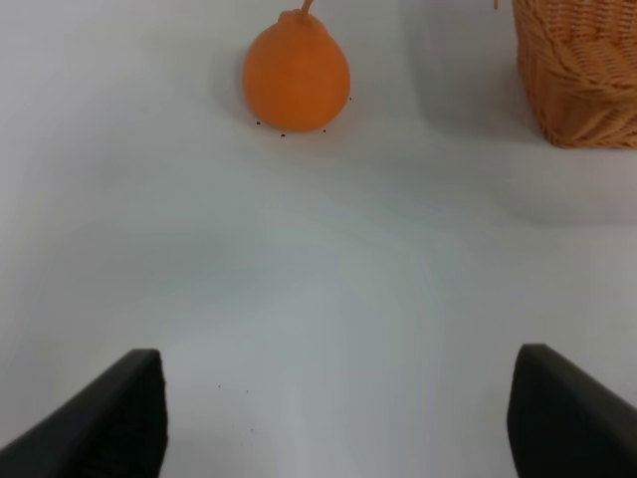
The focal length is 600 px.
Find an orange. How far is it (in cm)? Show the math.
Position in the image: (295, 73)
Opposite edges: (266, 30), (324, 126)
Apparent size = √((324 − 266)² + (126 − 30)²) = 112 px
Actual size ≈ 8.2 cm
Depth = focal length × actual size / apparent size = 600 × 8.2 / 112 = 43.9 cm
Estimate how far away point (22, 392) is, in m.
0.363
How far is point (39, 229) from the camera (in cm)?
42.5
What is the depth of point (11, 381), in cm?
36.6
